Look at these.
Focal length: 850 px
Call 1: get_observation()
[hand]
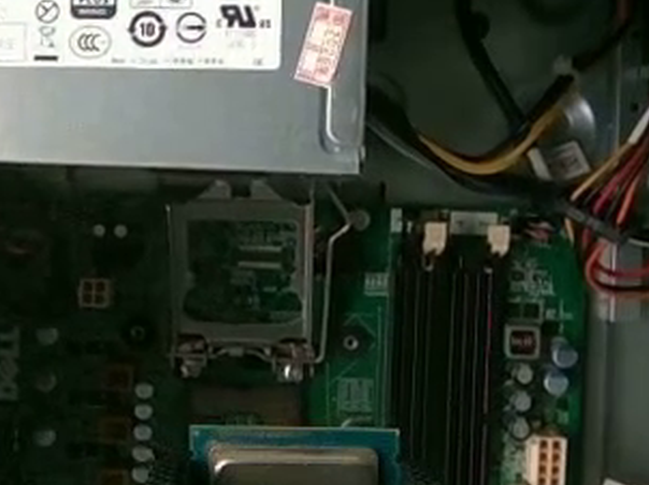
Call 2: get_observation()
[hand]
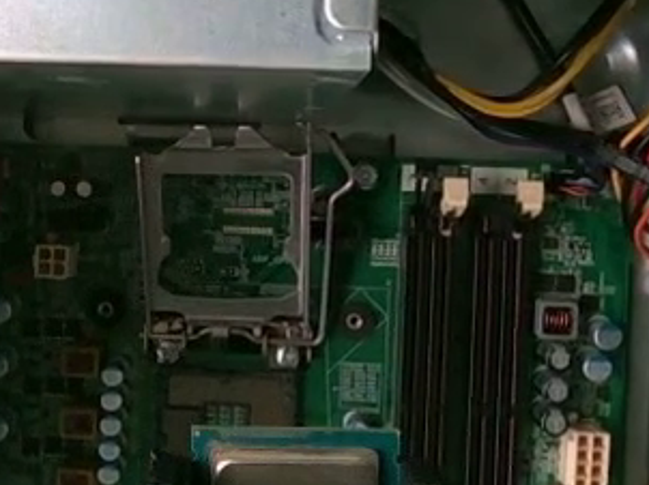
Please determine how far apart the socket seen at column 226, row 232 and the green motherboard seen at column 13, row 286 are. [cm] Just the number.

6.7

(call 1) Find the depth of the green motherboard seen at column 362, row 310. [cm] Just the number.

30.2

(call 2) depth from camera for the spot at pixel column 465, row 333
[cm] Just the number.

25.6

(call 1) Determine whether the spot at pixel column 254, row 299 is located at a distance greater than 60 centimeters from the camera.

no

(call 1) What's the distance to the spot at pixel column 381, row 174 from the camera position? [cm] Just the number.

30.9

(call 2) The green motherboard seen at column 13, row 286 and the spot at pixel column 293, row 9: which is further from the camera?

green motherboard seen at column 13, row 286

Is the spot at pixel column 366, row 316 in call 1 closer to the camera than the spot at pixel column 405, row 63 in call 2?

no

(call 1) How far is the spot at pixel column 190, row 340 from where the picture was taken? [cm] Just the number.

29.5

